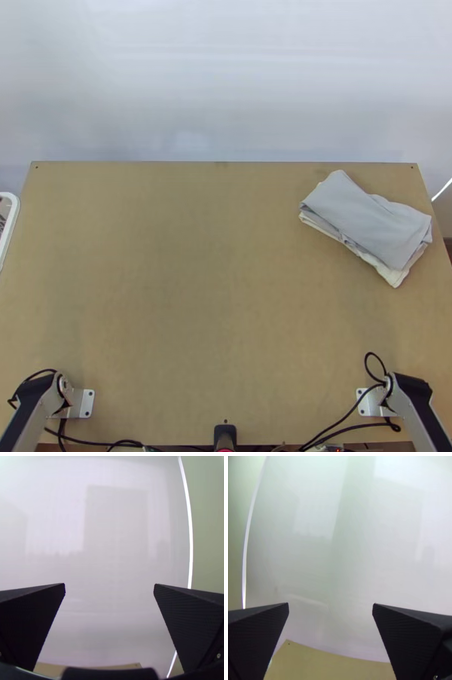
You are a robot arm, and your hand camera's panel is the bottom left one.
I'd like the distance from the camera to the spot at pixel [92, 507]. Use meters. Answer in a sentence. The z-distance from the camera to the spot at pixel [92, 507] is 0.601 m.
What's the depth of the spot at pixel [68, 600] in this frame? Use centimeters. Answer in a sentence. The spot at pixel [68, 600] has a depth from the camera of 61.2 cm.
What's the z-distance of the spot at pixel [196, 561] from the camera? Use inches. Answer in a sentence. The spot at pixel [196, 561] is at a depth of 25.0 in.
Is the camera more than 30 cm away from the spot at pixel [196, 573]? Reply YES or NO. YES.
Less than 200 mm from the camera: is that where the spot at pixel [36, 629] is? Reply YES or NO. YES.
